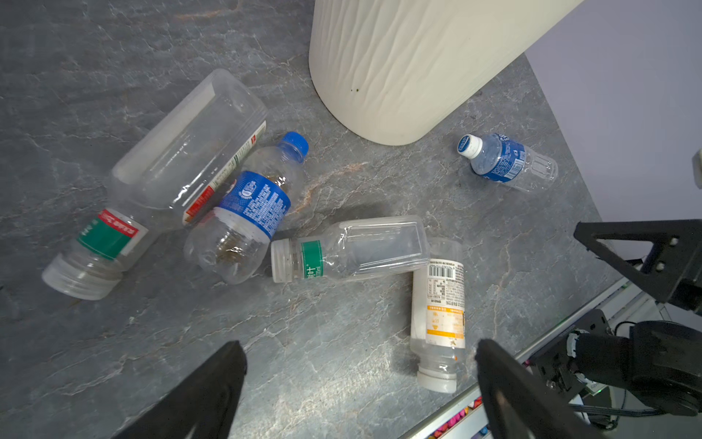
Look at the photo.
### If this image were a map with north pointing up, which of the tall bottle located at (169, 174) or the blue-capped bottle located at (227, 241) would lie further north?
The tall bottle

### Suppose the image is mirrored top-to-bottom; is the blue-capped bottle located at (227, 241) then positioned higher in it than the tall bottle located at (169, 174)?
Yes

